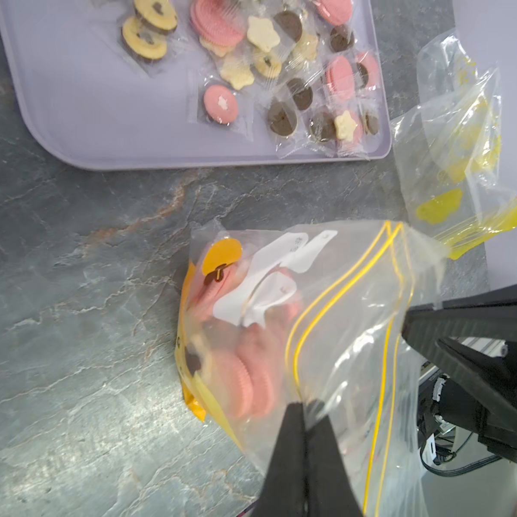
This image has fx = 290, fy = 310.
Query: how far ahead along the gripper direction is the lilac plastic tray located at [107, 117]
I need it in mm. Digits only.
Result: 167
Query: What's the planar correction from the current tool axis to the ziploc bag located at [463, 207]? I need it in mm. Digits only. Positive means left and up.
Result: [-222, -36]
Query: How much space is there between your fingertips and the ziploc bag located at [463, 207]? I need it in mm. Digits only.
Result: 387
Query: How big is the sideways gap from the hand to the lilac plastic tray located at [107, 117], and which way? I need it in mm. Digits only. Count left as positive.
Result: +138
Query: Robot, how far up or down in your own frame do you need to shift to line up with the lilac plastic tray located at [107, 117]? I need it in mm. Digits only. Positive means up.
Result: +76
